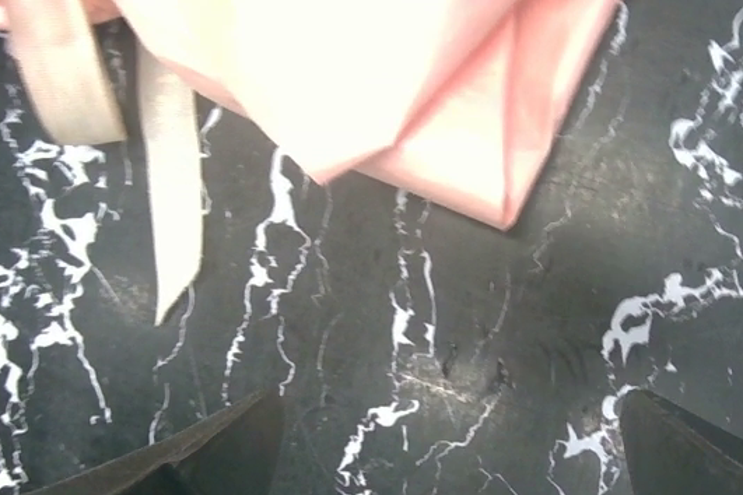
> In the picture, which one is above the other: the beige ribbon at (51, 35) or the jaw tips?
the beige ribbon at (51, 35)
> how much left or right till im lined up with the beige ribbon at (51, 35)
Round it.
14 cm left
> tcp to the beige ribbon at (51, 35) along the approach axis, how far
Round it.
13 cm
